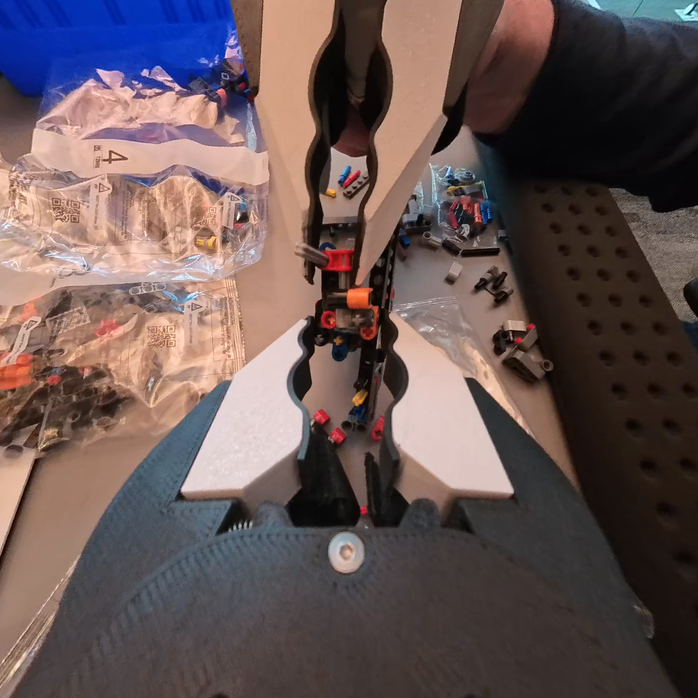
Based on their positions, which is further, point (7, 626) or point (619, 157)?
point (619, 157)

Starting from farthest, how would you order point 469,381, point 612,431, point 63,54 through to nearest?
1. point 63,54
2. point 612,431
3. point 469,381

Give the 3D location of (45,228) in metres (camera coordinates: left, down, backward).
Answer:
(0.220, -0.087, -0.212)

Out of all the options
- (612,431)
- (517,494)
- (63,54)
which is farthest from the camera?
(63,54)

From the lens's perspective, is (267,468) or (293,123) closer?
(267,468)

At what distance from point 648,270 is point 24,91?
0.60 metres

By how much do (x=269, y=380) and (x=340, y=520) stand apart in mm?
116

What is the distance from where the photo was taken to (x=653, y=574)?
14.5cm

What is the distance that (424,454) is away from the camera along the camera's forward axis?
2.74 inches

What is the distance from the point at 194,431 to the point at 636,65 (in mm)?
319

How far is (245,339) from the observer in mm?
208

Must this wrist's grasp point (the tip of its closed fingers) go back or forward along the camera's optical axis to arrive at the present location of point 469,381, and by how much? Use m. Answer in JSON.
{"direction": "back", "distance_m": 0.060}

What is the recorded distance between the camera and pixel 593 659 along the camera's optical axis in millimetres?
39

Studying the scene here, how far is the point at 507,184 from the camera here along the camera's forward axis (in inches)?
9.86

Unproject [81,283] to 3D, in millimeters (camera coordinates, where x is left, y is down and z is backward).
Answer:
(188, -46, -205)

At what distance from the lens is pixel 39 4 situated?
248 mm

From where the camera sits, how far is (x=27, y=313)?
20.0 centimetres

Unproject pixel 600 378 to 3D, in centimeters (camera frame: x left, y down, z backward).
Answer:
(-15.5, 1.8, -18.1)

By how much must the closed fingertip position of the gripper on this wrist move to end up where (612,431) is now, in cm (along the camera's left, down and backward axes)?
(-15.2, 6.3, -1.8)

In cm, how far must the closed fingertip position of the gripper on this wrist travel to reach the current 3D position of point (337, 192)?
17.3

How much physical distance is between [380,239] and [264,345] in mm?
126

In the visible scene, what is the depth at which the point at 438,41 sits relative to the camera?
3.82 inches

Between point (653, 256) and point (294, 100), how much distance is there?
167.9 centimetres

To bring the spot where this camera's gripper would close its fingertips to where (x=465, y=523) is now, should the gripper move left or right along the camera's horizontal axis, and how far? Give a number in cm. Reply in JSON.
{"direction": "right", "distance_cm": 2.3}

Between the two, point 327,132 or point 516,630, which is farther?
point 327,132

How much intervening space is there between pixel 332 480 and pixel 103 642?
138 millimetres

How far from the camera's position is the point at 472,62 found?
9.8 centimetres
